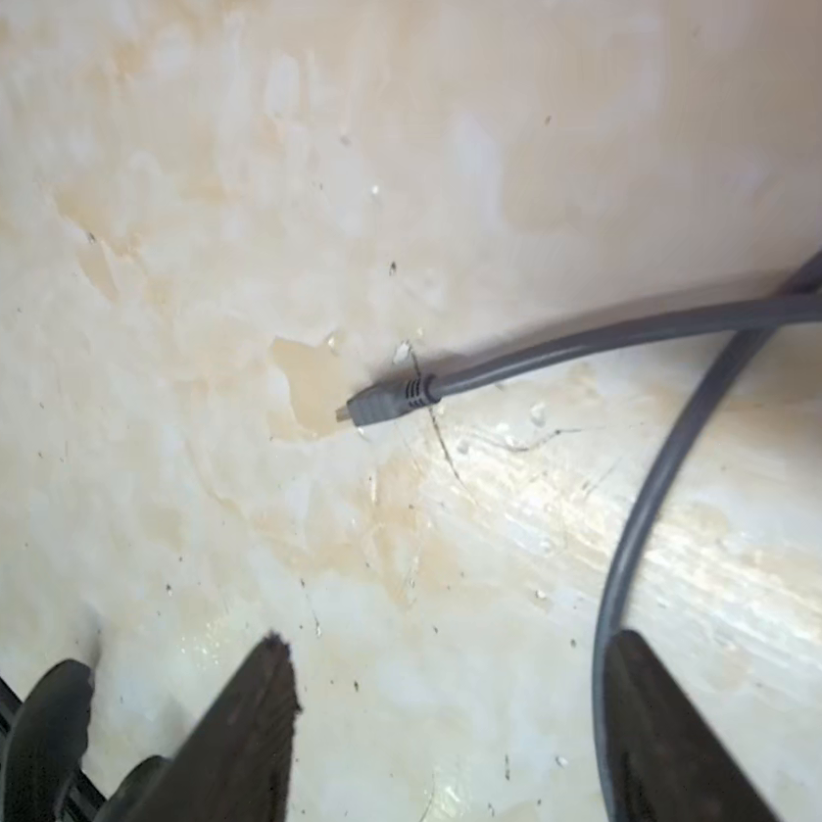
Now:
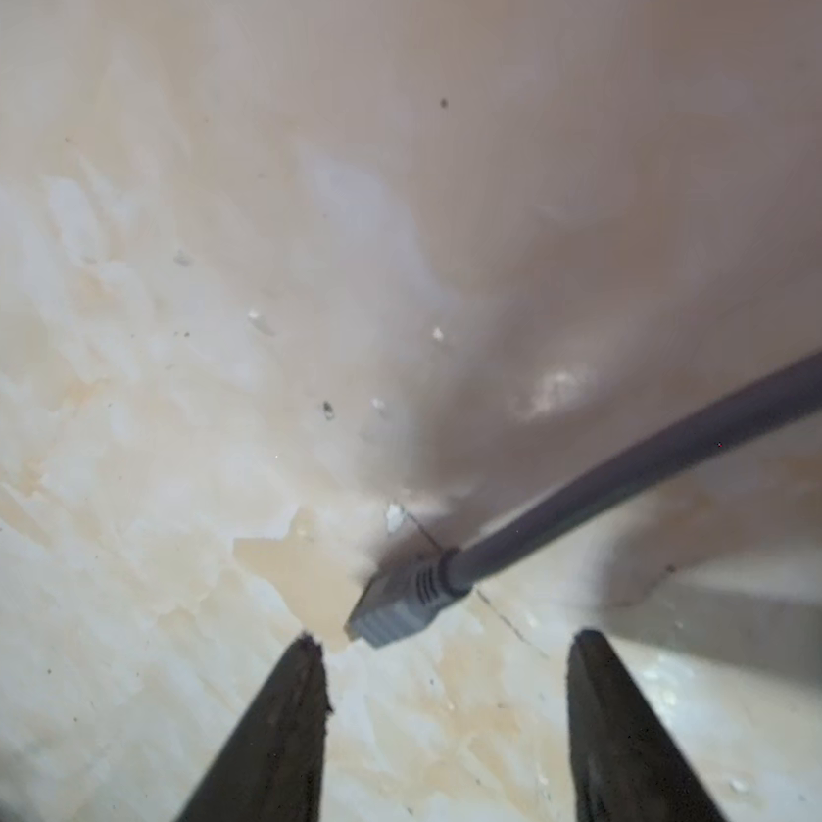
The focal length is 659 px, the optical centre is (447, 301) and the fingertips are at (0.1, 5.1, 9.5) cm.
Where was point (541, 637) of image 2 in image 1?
[462, 461]
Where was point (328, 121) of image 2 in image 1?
[479, 101]
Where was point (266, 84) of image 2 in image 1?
[454, 66]
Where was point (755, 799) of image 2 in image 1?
[548, 604]
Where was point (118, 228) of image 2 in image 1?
[310, 102]
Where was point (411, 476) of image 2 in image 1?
[426, 327]
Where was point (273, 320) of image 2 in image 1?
[386, 199]
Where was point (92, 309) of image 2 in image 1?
[260, 144]
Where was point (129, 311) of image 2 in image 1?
[288, 155]
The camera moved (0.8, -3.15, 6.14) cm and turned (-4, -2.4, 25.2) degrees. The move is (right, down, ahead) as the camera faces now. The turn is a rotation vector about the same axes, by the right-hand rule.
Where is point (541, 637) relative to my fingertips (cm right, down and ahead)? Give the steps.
Same point in image 1: (462, 461)
Lens distortion: small
Without the rotation = (462, 461) rotated by (4, 2.4, -25.2) degrees = (545, 388)
Parallax in y = 388 − 637 = -249 px
Pixels from centre = 388 − 301 = 87 px
Depth = (focal length × move down − pixels from centre × move ahead) ÷ parallax = (659 × (-3.15) − 87 × 6.14) ÷ (-249) = (-2075.85 − 534.18) ÷ (-249) = -2610.03 ÷ (-249) = 10.5 cm
Right of the camera ≈ 1.5 cm
Down from the camera ≈ 5.0 cm
Offset = (right, down, depth) − fingertips = (1.5, 5.0, 10.5) − (0.1, 5.1, 9.5) = (1.4, -0.1, 1.0) cm
Between the fingers? maybe
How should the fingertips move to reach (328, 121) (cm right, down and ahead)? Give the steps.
Same point in image 1: (479, 101)
Lens distortion: small, but non-square pixels can throw off triangulation
Depth by eye ≈ 8.8 cm
Right of the camera ≈ -1.6 cm
Down from the camera ≈ -2.2 cm
Offset = (right, down, depth) − fingertips = (-1.6, -2.2, 8.8) − (0.1, 5.1, 9.5) = (-1.7, -7.3, -0.7) cm
Between the fingers? no
